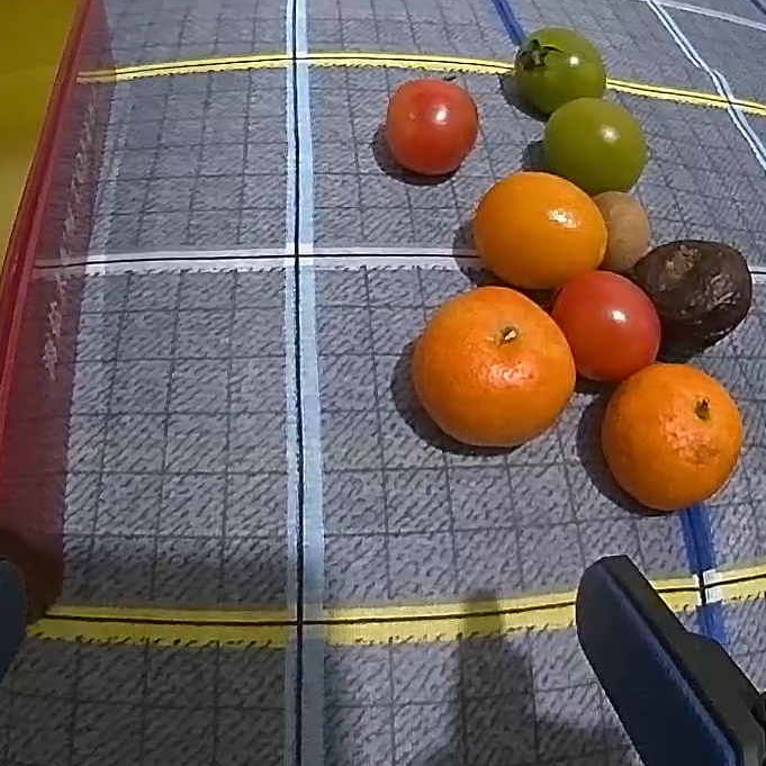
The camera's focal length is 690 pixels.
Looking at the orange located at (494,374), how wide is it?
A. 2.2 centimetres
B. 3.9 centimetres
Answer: B
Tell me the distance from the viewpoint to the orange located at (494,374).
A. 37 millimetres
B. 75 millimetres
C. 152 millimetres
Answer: C
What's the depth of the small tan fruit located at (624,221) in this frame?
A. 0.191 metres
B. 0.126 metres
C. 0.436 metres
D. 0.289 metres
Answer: A
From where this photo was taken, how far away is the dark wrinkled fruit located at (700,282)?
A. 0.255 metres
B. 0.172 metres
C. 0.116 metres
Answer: B
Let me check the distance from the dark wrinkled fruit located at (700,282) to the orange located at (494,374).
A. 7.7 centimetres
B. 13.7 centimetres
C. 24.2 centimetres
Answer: A
